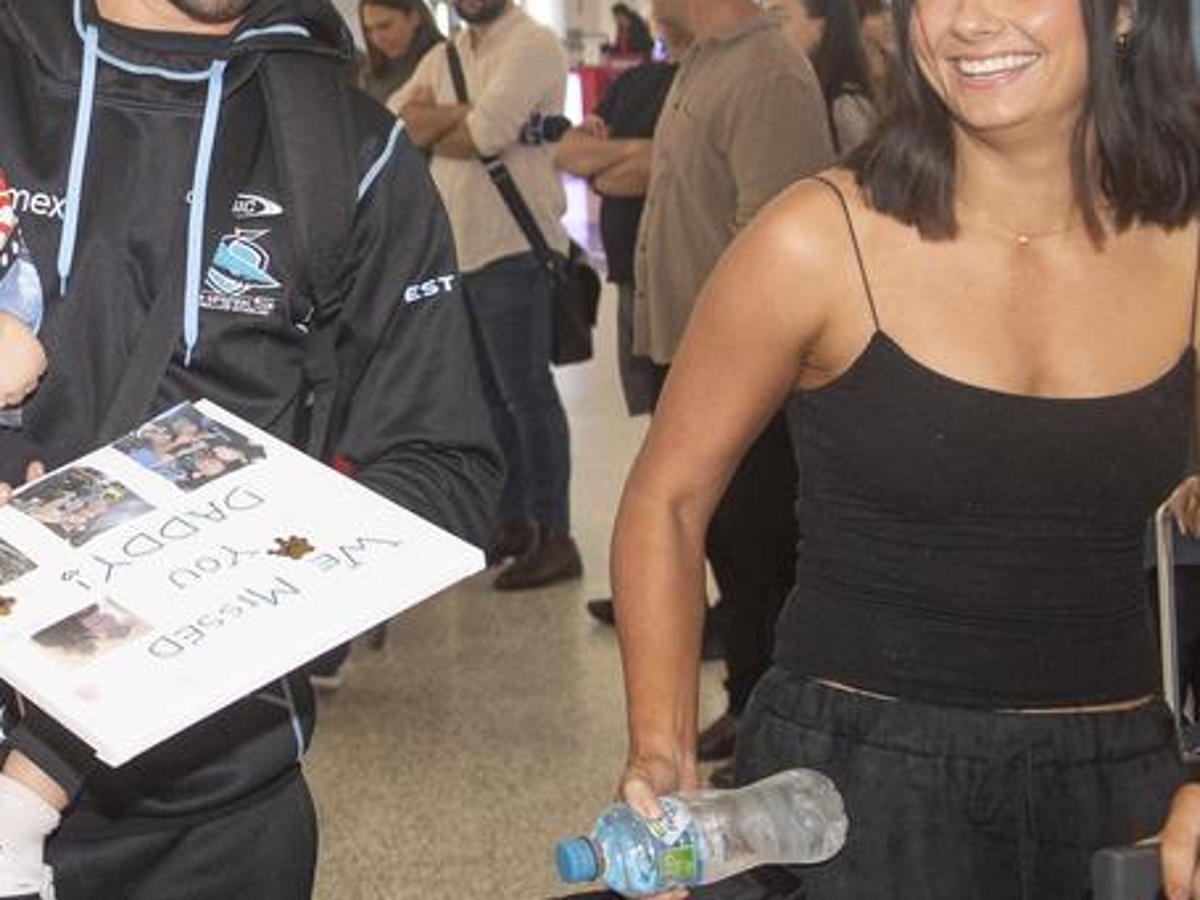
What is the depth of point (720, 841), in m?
1.83
